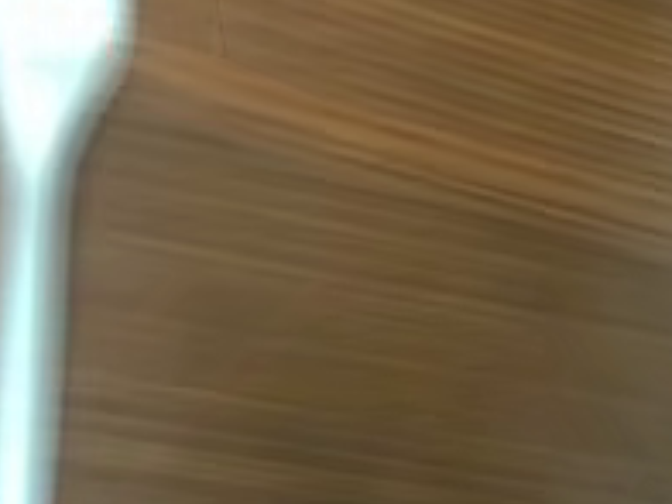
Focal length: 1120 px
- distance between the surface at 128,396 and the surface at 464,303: 7.5cm
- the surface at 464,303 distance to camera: 24.4cm
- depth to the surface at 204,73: 22.6cm
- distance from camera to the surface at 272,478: 24.7cm
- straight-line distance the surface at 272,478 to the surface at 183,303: 4.5cm
